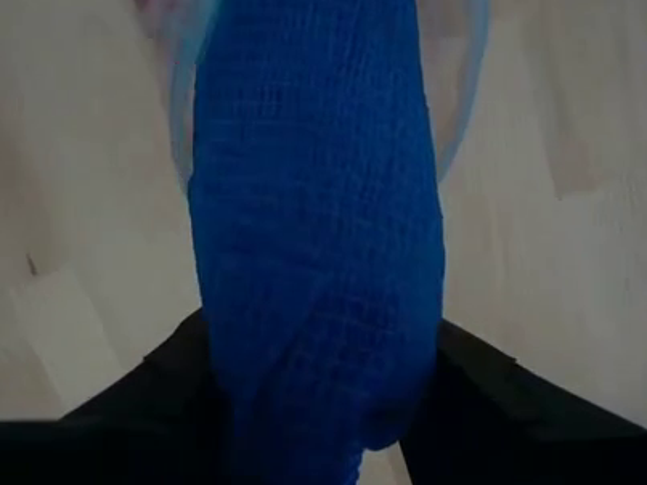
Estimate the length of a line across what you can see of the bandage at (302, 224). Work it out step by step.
Physical size ≈ 3.6 cm
Edges: (193, 237), (440, 209)
Size in pixels = √((440 - 193)² + (237 - 209)²) = 249 px
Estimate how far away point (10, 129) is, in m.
0.266
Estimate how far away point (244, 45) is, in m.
0.072
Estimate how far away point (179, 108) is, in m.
0.264
